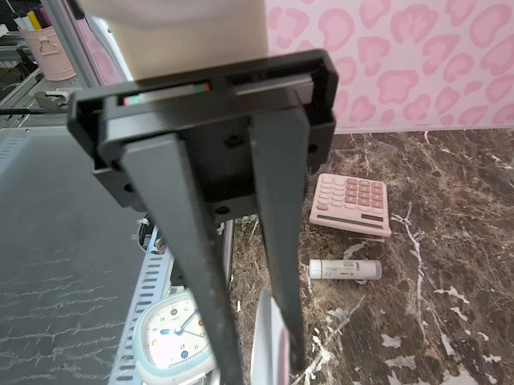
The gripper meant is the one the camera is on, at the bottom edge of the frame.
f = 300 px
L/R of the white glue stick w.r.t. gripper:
Right
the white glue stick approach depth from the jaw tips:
26.8 centimeters
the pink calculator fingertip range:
41.3 centimeters
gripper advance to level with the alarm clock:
17.2 centimeters
